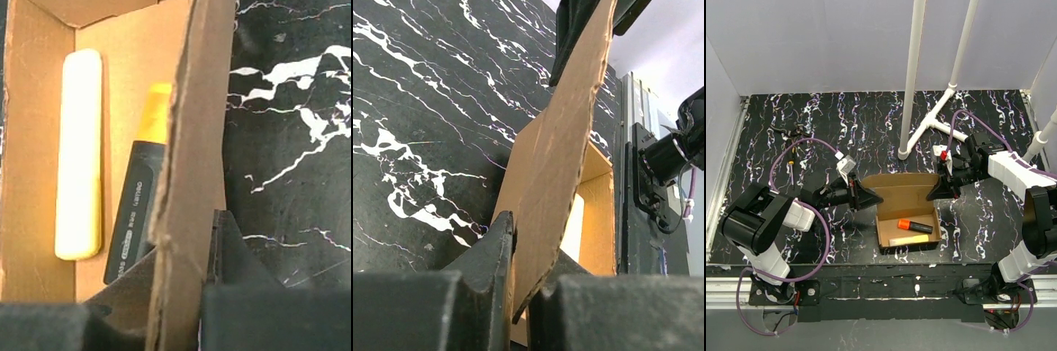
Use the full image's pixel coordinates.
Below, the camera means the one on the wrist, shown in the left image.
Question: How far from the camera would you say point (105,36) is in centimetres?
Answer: 28.9 cm

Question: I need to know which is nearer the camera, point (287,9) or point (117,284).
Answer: point (117,284)

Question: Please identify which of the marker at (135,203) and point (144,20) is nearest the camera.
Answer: the marker at (135,203)

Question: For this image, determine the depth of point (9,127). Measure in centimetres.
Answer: 24.7 cm

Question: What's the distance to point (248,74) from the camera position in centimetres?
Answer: 26.3 cm

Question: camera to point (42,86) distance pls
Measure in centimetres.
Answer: 26.9 cm

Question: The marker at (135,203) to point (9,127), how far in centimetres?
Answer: 7.2 cm

